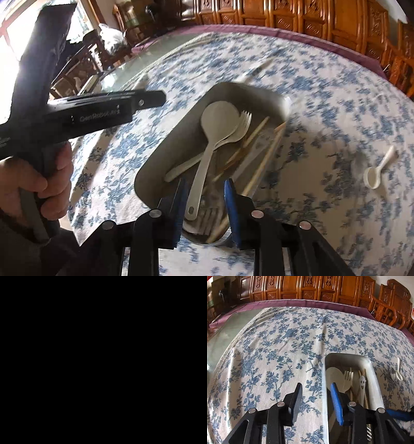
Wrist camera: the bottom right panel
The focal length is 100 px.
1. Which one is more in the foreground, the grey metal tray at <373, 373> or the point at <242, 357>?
The grey metal tray at <373, 373>
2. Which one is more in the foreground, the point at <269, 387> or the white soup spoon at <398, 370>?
The point at <269, 387>
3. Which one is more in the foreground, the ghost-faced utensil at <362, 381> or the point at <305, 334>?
The ghost-faced utensil at <362, 381>
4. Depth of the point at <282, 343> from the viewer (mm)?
316 mm
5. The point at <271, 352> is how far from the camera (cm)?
28.8 cm
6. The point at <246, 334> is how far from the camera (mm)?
349 mm
